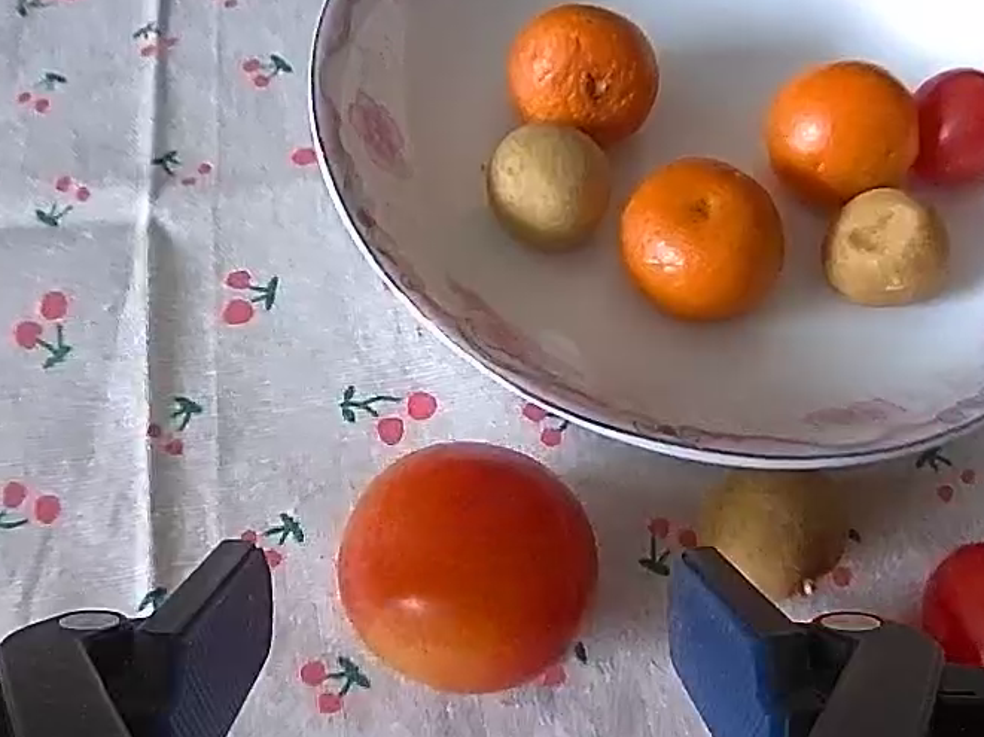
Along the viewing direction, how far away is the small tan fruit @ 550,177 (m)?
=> About 0.222 m
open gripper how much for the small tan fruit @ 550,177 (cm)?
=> About 2.5 cm
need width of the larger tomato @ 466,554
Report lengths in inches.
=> About 1.6 in
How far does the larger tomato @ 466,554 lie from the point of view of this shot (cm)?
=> About 17.3 cm
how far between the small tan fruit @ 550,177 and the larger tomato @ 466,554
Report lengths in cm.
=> About 8.3 cm
